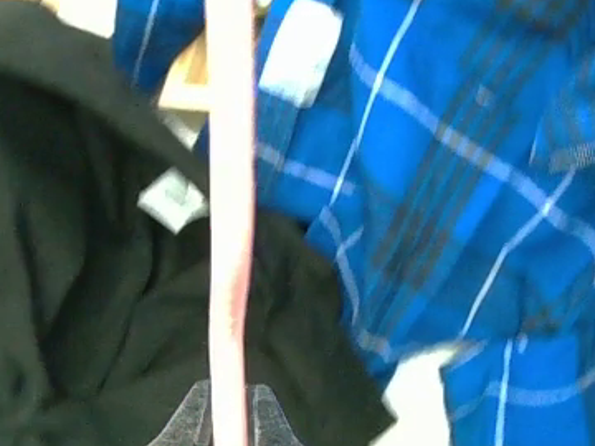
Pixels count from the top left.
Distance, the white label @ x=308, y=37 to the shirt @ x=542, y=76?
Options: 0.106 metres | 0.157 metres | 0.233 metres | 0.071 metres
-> 0.157 metres
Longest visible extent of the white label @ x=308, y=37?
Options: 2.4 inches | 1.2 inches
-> 2.4 inches
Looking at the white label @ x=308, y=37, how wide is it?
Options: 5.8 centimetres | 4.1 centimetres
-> 4.1 centimetres
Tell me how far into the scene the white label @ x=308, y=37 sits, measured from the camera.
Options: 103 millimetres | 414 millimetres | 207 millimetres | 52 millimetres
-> 414 millimetres
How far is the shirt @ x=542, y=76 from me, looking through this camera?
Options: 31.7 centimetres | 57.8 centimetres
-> 31.7 centimetres
